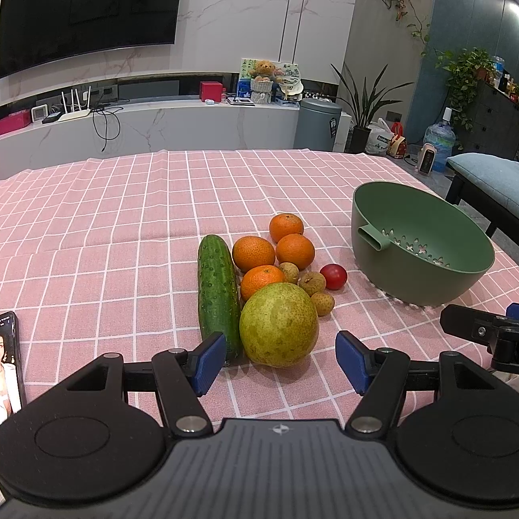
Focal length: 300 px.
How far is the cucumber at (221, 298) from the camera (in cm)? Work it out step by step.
Actual size: about 3.4 cm
Edge pixels: (197, 299), (238, 298)
Apparent size = sqrt((238 - 197)^2 + (299 - 298)^2) = 41 px
Distance from the camera = focal length * actual size / apparent size = 300 * 3.4 / 41 = 24.9 cm
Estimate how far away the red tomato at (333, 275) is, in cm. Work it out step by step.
Actual size: about 2.8 cm
Edge pixels: (329, 264), (339, 289)
Apparent size = sqrt((339 - 329)^2 + (289 - 264)^2) = 27 px
Distance from the camera = focal length * actual size / apparent size = 300 * 2.8 / 27 = 31.1 cm
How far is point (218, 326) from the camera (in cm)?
21.6
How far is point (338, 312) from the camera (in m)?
0.296
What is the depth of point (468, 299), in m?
0.341
